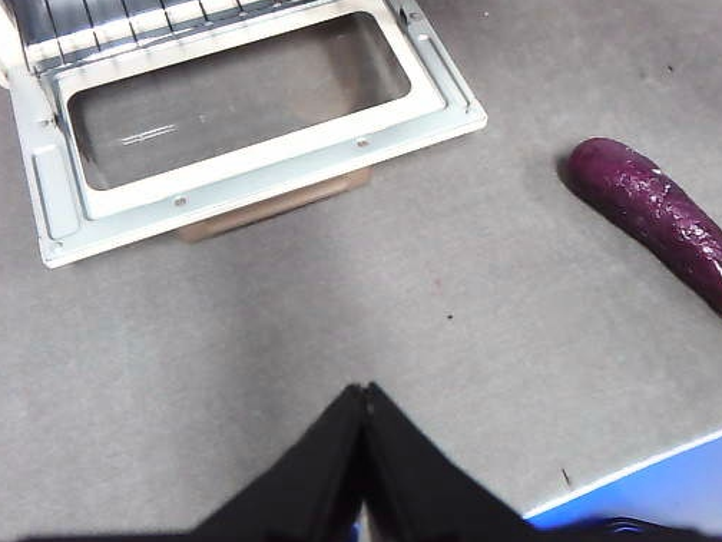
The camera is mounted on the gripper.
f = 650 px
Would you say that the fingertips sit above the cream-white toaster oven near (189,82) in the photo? no
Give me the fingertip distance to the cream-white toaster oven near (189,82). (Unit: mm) 428
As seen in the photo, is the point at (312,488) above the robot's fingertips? no
